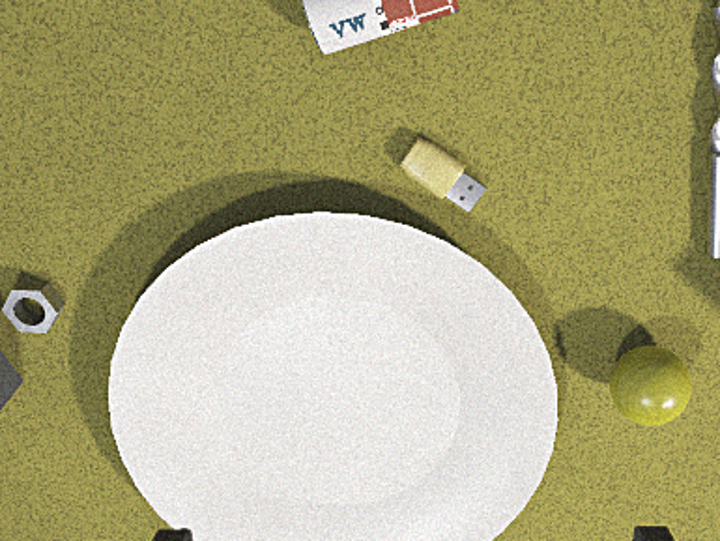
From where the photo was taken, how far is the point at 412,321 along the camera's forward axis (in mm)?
359

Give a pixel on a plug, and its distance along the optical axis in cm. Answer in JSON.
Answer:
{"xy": [442, 175], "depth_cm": 32.9}

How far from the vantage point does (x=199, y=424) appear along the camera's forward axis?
0.382 meters

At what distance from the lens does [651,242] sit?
0.342 m

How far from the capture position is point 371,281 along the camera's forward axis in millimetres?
347

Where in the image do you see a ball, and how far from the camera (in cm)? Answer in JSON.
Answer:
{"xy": [649, 384], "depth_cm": 33.4}

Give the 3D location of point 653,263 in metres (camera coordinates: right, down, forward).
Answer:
(0.123, -0.003, 0.346)

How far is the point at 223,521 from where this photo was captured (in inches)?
15.58

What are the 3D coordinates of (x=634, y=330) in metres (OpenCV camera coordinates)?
(0.120, 0.026, 0.359)

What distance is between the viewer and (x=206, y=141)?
33.7 centimetres

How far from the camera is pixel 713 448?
381 millimetres

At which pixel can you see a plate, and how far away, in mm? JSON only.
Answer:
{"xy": [333, 401], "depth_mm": 377}

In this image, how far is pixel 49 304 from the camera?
358 millimetres
